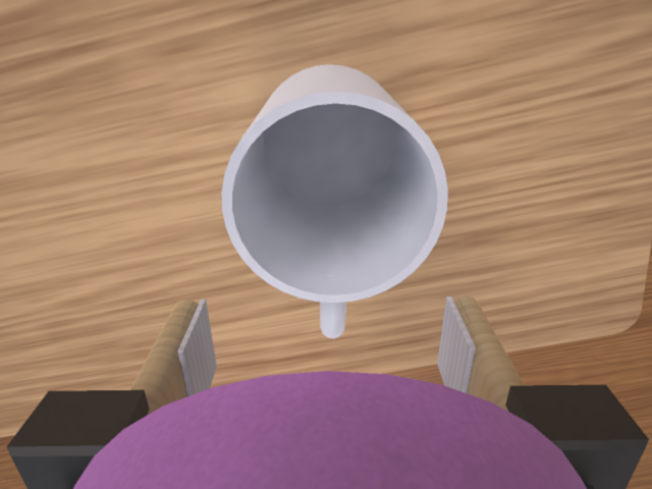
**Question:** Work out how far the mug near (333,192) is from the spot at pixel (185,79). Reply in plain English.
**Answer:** The spot at pixel (185,79) lies at a distance from the mug near (333,192) of about 0.08 m.

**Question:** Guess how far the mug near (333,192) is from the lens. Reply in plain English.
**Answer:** The mug near (333,192) appears at a camera distance of 0.21 m.

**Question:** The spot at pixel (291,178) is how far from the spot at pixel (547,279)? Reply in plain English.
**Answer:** The Euclidean distance from the spot at pixel (547,279) to the spot at pixel (291,178) measures 0.15 m.

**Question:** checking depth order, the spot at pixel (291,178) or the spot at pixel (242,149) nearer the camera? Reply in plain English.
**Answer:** Between the spot at pixel (291,178) and the spot at pixel (242,149), the one that comes first in depth is the spot at pixel (242,149).

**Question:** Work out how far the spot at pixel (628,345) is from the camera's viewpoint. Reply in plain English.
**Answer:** The camera is separated from the spot at pixel (628,345) by 0.26 m.

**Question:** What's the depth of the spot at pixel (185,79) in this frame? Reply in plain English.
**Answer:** Relative to the camera, the spot at pixel (185,79) sits at a depth of 0.19 m.

